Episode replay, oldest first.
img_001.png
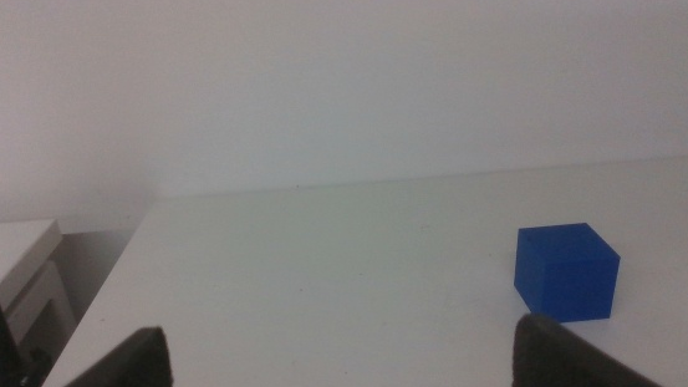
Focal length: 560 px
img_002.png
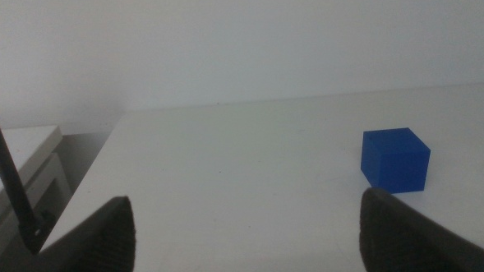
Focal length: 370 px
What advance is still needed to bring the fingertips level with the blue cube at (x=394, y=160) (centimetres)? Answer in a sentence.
The approach-axis offset between the TCP and the blue cube at (x=394, y=160) is 23.6 centimeters.

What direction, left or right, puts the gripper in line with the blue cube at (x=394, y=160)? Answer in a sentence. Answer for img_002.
Aligning the TCP with the blue cube at (x=394, y=160) requires a shift to the right.

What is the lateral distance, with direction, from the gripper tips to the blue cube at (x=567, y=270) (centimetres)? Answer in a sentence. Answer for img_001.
To be in line with the blue cube at (x=567, y=270), the fingertips should slide 15.5 centimeters to the right.

